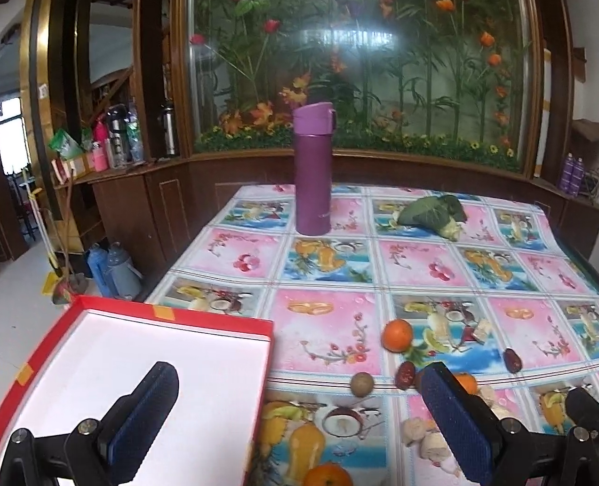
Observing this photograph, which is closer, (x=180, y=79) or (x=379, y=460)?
(x=379, y=460)

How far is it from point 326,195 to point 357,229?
93 mm

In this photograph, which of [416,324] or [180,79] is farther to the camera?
[180,79]

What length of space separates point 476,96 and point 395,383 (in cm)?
151.0

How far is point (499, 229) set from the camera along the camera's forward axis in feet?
1.723

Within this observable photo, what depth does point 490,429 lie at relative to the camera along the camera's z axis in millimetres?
55

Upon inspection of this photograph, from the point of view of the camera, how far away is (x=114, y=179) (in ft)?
4.334

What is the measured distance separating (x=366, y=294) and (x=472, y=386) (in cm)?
18.1

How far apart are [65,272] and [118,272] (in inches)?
30.90

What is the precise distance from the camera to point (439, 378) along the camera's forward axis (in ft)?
0.287

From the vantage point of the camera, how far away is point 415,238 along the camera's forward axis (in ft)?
1.621

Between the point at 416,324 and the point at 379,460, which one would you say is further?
the point at 416,324

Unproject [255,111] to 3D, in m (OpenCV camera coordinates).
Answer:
(-0.209, -0.646, 1.301)

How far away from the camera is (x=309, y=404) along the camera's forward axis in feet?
0.734

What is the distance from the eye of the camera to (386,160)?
1269 mm

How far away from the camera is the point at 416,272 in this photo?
400mm

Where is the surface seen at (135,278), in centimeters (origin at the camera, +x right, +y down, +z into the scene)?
(-94.9, 18.3, 148.4)
